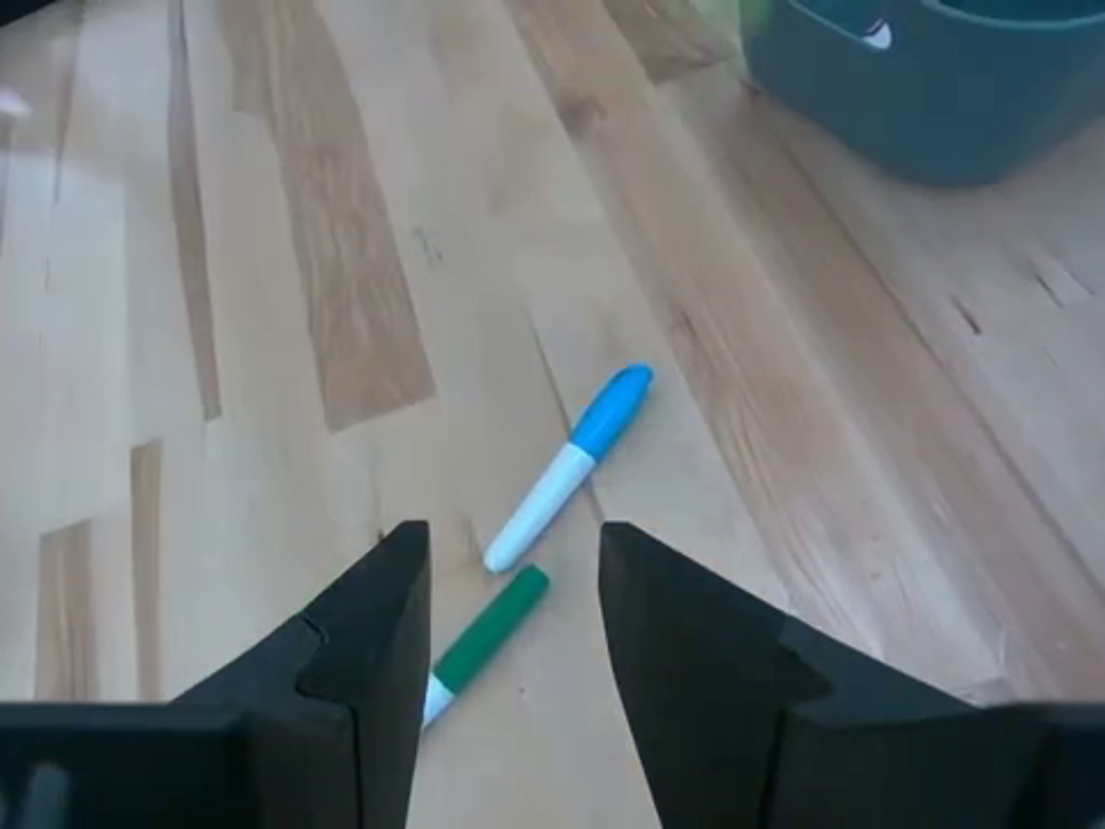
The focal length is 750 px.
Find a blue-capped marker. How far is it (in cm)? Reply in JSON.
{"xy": [569, 464], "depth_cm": 25.2}
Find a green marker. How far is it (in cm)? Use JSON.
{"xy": [484, 639], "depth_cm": 23.6}
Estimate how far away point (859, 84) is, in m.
0.254
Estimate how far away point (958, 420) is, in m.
0.233
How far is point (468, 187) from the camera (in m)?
0.330
